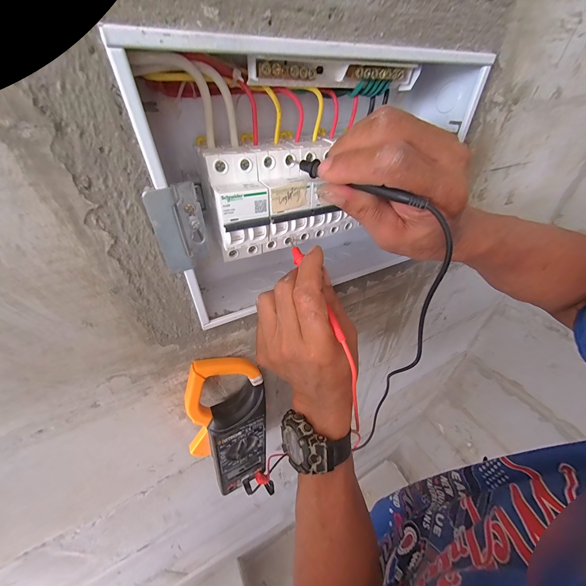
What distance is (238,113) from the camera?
0.683 feet

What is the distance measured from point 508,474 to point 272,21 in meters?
0.467

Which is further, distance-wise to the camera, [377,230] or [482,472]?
[482,472]

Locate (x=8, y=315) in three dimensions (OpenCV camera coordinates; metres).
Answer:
(-0.173, 0.013, 0.151)

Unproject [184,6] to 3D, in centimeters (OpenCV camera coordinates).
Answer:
(-5.1, -13.5, 11.7)

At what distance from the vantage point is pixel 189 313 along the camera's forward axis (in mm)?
215

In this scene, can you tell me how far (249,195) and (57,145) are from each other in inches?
3.96

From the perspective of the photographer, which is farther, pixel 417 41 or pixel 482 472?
pixel 482 472

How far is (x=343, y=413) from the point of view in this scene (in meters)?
0.238

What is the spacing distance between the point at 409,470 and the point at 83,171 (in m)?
1.620

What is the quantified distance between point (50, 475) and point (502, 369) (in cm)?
92.8

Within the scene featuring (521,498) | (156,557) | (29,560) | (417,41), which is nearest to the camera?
(417,41)

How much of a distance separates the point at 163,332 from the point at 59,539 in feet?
1.129

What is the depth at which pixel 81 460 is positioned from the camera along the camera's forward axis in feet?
0.827

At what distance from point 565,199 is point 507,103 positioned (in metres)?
0.376

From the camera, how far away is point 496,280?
11.44 inches

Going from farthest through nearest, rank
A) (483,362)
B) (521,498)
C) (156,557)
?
(483,362) → (156,557) → (521,498)

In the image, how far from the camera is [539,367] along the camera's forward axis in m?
0.608

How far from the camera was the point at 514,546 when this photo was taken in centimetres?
20.8

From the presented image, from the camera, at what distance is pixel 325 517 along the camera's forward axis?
240 millimetres

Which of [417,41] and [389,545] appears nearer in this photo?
[417,41]

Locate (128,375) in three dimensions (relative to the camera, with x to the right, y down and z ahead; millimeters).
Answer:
(-144, 72, 218)

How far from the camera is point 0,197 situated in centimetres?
12.2
